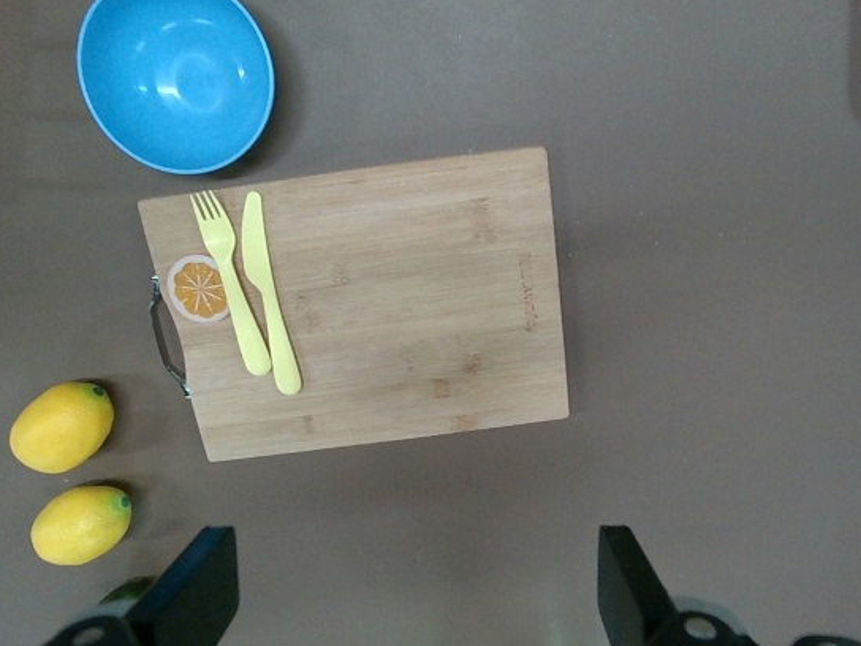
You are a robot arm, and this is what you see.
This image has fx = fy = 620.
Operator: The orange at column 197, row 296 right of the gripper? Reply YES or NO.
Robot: NO
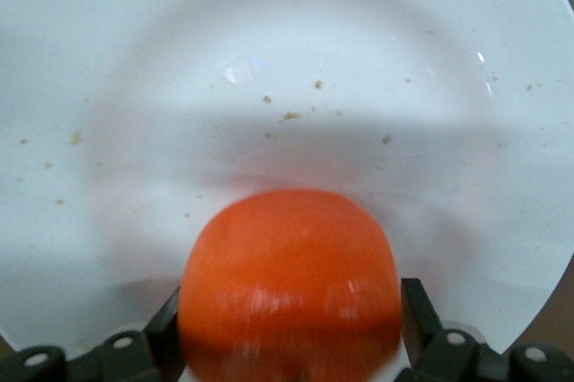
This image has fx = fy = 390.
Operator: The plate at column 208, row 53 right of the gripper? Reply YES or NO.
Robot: NO
